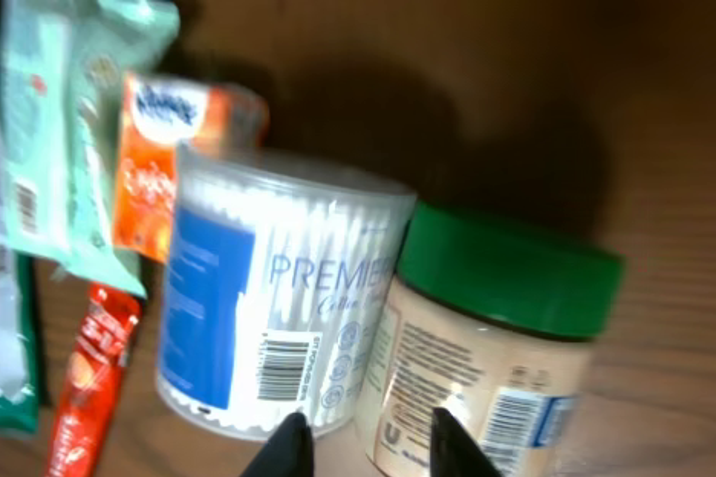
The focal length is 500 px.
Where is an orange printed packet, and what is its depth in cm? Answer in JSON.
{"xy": [210, 115], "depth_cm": 18.7}
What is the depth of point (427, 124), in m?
0.19
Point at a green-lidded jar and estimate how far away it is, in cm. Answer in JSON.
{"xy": [504, 291], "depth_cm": 13.0}
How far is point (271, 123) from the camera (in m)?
0.21
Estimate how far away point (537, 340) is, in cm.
13.2
